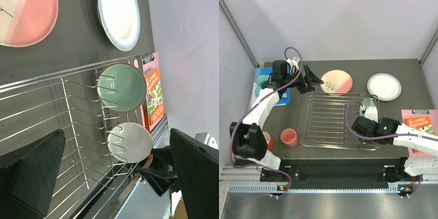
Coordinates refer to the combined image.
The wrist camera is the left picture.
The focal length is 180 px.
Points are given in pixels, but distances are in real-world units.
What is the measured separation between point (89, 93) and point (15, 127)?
0.643ft

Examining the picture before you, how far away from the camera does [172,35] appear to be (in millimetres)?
741

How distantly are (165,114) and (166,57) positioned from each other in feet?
0.93

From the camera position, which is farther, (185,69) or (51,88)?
(185,69)

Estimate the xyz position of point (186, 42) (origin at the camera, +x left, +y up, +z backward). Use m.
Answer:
(-0.315, 0.273, -0.722)

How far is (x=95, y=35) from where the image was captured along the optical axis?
0.47 meters

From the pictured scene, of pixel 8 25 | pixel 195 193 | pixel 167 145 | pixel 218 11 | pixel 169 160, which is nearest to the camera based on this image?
pixel 195 193

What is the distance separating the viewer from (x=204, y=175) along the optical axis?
0.09 meters

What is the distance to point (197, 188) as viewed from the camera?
9.6 centimetres

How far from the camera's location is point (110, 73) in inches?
16.52

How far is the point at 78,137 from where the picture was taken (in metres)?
0.44

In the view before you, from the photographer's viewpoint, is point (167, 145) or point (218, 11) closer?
point (218, 11)

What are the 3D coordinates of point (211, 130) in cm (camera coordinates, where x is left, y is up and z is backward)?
(-47.1, -9.9, -81.7)

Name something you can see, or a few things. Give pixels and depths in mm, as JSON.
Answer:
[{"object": "mint-green bowl", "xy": [123, 87], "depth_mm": 432}]

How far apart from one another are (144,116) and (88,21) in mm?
407

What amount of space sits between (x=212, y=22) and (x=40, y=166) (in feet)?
2.53

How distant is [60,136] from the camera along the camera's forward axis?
140mm

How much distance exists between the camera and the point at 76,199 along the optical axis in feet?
1.45
